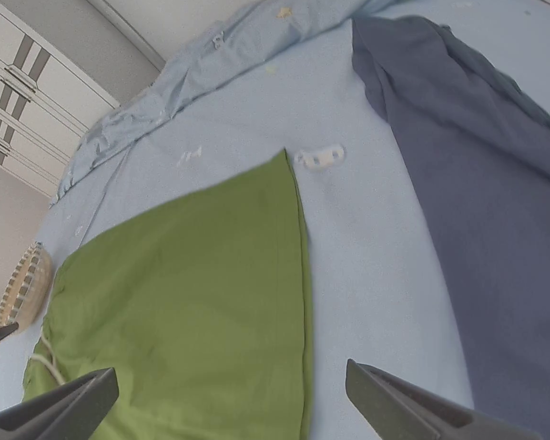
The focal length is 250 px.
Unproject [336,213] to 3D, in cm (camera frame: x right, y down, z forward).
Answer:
(5.0, -0.5, 20.5)

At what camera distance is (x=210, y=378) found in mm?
158

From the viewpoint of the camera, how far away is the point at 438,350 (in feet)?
0.398

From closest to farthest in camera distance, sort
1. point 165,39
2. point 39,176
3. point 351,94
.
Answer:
point 351,94
point 165,39
point 39,176

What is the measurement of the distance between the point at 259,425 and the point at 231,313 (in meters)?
0.087

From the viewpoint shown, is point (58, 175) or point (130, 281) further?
point (58, 175)

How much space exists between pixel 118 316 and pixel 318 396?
236mm

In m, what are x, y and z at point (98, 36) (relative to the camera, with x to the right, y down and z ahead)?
(-0.919, -1.079, 0.995)

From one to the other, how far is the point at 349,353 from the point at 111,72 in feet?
5.164

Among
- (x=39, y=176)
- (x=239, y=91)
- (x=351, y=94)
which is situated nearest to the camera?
(x=351, y=94)

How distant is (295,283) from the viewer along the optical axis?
18.1 cm

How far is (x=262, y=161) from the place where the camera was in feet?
0.934

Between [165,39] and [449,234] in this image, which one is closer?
[449,234]

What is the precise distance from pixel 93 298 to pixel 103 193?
38.8cm

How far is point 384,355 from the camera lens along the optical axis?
0.133m

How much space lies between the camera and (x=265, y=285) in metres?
0.190

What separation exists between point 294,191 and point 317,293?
0.324ft

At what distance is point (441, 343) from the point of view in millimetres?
123

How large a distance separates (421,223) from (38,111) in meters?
1.857

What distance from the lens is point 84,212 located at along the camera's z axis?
0.544m

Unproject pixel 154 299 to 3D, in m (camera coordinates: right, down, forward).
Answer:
(-0.125, 0.083, 0.228)

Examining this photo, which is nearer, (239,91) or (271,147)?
(271,147)

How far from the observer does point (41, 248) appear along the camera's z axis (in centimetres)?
42.2
